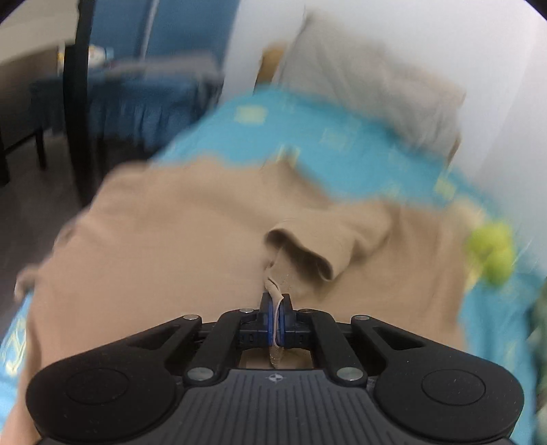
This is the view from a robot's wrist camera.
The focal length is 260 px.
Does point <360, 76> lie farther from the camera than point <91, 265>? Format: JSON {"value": true}
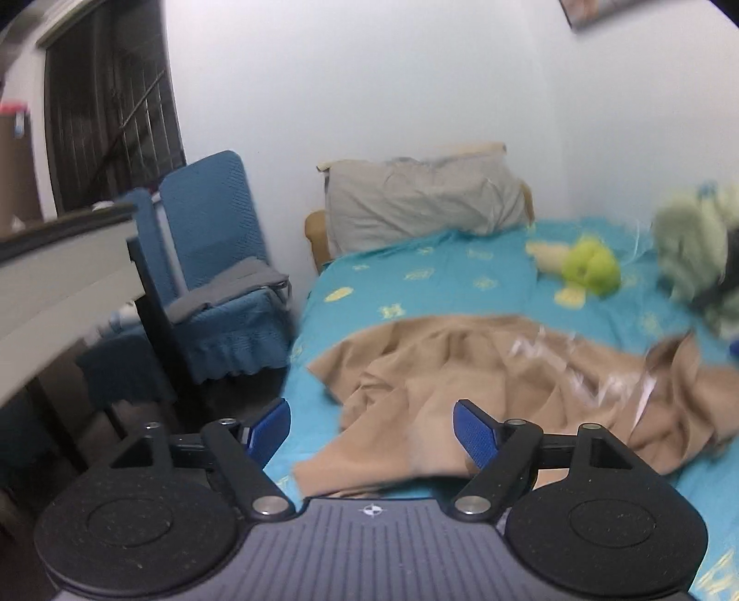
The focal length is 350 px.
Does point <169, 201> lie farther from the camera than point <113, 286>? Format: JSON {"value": true}
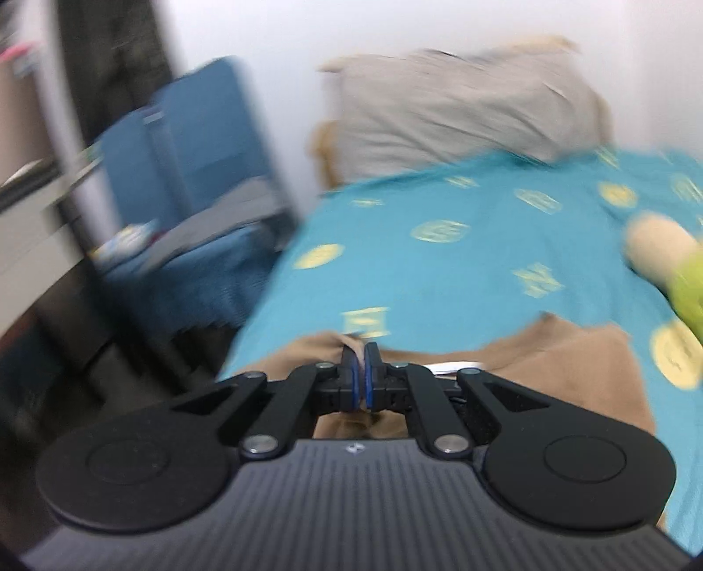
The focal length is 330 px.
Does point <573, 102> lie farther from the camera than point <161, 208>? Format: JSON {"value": false}
